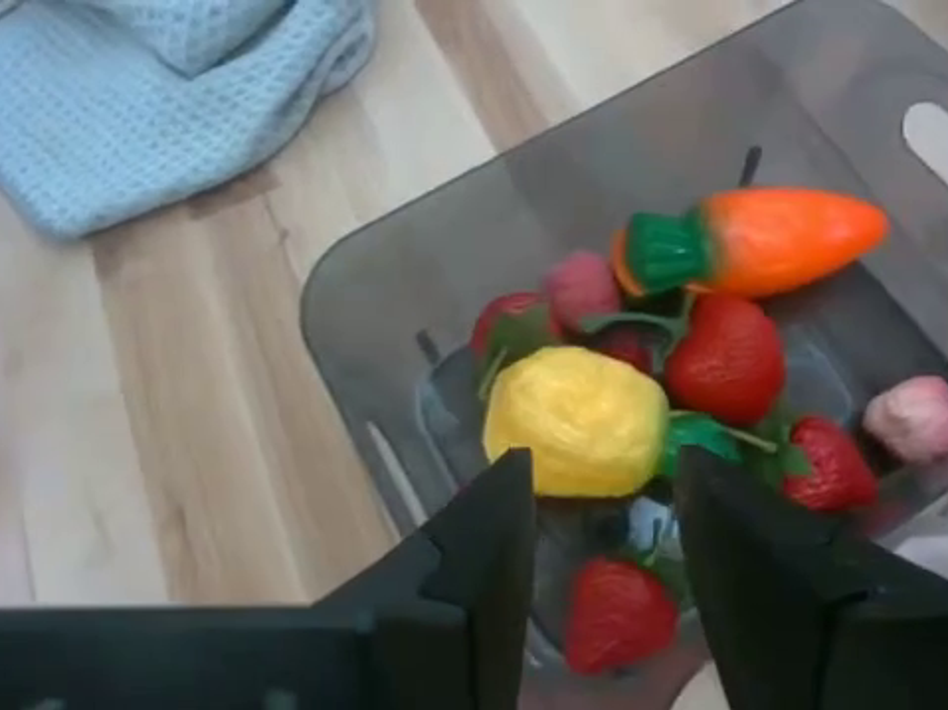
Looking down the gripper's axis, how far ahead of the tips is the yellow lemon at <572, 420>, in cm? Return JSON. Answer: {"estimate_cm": 7.3}
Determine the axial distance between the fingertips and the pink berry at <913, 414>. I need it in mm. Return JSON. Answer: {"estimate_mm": 91}
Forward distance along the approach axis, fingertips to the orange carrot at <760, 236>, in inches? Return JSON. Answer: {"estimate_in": 4.8}
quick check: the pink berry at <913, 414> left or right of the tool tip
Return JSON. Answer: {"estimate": "right"}
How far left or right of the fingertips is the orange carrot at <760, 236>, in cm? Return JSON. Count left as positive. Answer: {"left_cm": -6.2}
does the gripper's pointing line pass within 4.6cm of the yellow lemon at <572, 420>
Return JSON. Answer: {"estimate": true}
